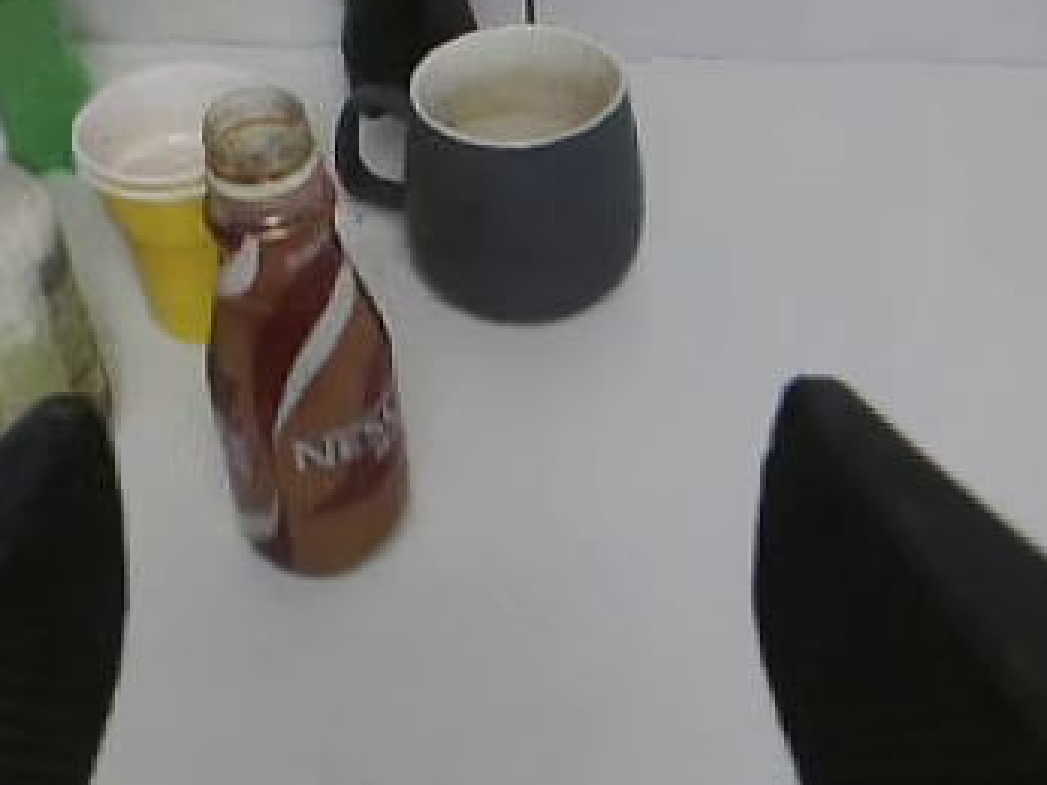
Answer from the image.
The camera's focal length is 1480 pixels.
Question: Does the dark grey mug at [523, 194] fit in 3in of space side to side? Write 1 for yes and 0 for no.
Answer: 0

Question: Looking at this photo, what's the depth of the yellow paper cup at [140, 128]?
Answer: 21.2in

